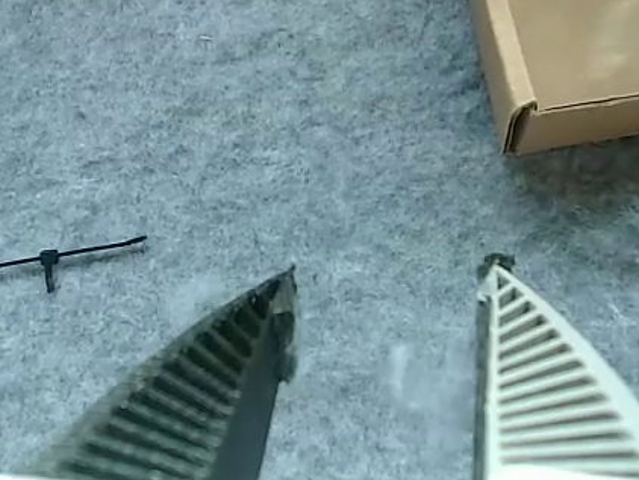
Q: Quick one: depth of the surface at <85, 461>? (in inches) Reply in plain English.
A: The scene depth at the surface at <85, 461> is 3.4 inches.
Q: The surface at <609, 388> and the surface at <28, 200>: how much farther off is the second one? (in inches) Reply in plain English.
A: Subtracting the depth of the surface at <609, 388> from that of the surface at <28, 200> gives 5.4 inches.
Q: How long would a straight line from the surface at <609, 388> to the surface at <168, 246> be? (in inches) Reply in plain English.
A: Measured point to point, the surface at <609, 388> and the surface at <168, 246> are 6.0 inches apart.
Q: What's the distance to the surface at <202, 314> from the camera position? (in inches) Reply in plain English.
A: The camera is separated from the surface at <202, 314> by 8.4 inches.
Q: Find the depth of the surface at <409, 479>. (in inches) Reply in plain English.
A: The surface at <409, 479> lies at roughly 7.7 inches from the camera.
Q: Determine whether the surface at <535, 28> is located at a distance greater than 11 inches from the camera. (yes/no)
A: no
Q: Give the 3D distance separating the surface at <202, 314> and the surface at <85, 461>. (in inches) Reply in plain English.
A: The direct distance between the surface at <202, 314> and the surface at <85, 461> works out to 5.0 inches.
